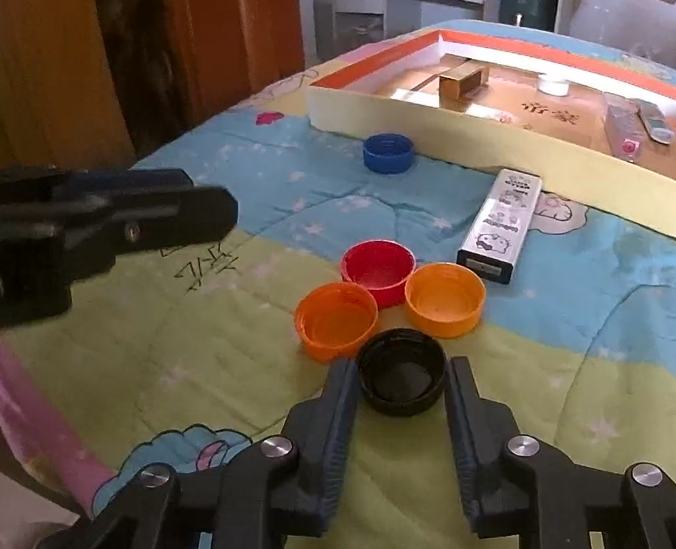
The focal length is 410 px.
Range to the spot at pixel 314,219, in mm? Approx. 206mm.
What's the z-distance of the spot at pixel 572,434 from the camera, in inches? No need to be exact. Approx. 4in.
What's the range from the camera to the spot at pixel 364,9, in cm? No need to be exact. Approx. 174cm.
